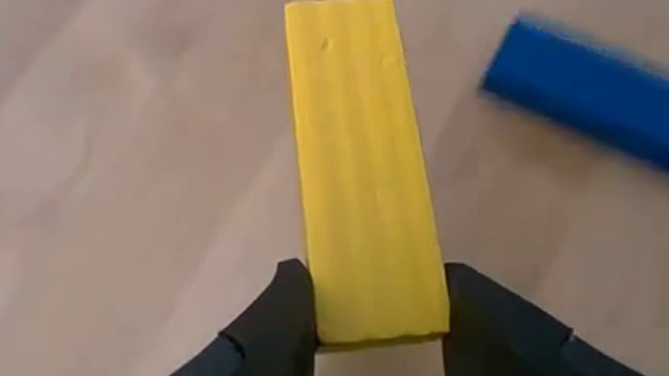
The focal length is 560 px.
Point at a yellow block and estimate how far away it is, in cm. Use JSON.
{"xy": [371, 237], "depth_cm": 9.9}
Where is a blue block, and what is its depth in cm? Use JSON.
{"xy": [647, 111], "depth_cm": 16.3}
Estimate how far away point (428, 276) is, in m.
0.10
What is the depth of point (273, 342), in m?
0.07
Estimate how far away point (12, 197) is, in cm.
18.2
